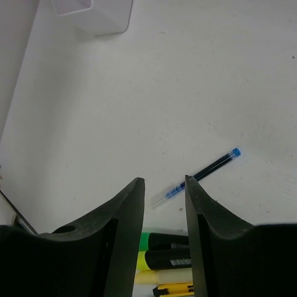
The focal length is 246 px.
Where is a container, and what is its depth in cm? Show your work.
Location: (94, 15)
Edge pixels: (60, 18), (129, 18)
Size in pixels = 129 − 60 = 69 px
True size ≈ 10.6 cm
Distance = focal length × true size / size in pixels = 246 × 10.6 / 69 = 37.8 cm
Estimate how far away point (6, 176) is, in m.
0.576
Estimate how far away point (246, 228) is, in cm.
7.1
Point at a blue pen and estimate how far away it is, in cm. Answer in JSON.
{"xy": [200, 174], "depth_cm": 30.3}
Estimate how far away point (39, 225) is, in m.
0.487
